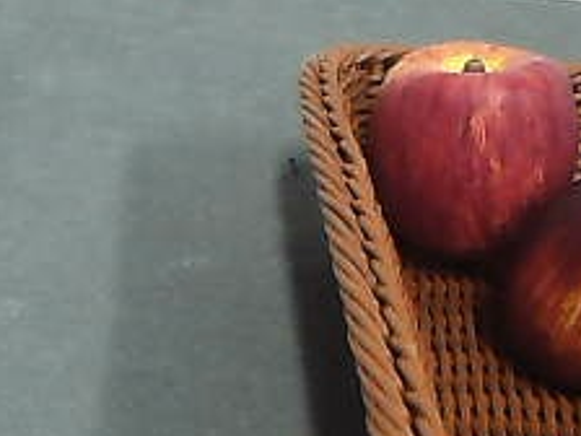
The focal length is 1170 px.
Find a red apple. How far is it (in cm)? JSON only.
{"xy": [473, 133], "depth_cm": 36.8}
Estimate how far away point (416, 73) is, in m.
0.39
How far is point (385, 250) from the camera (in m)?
0.31
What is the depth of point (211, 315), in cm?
38.0
